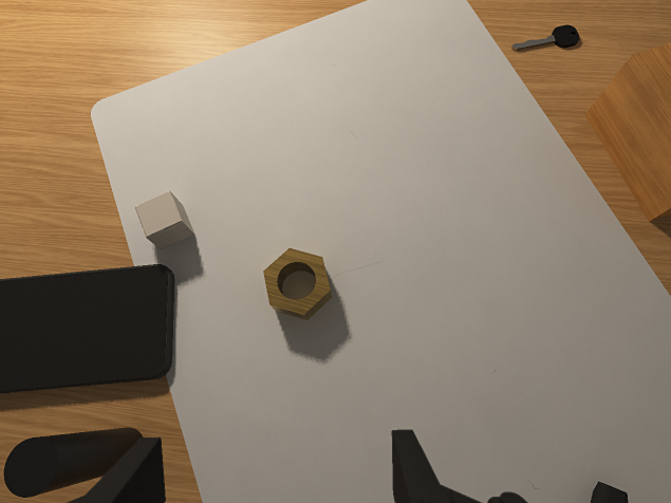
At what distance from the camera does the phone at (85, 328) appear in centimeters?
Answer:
approx. 29.2 centimeters
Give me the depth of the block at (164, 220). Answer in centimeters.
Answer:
approx. 29.5 centimeters
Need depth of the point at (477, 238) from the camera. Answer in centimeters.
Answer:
approx. 30.7 centimeters
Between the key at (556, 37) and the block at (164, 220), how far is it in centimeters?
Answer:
approx. 32.4 centimeters
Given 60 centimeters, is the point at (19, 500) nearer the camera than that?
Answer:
yep
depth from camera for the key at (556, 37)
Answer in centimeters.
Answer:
approx. 35.4 centimeters
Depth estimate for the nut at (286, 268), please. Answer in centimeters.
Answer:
approx. 29.3 centimeters
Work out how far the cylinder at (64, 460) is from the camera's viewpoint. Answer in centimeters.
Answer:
approx. 20.1 centimeters
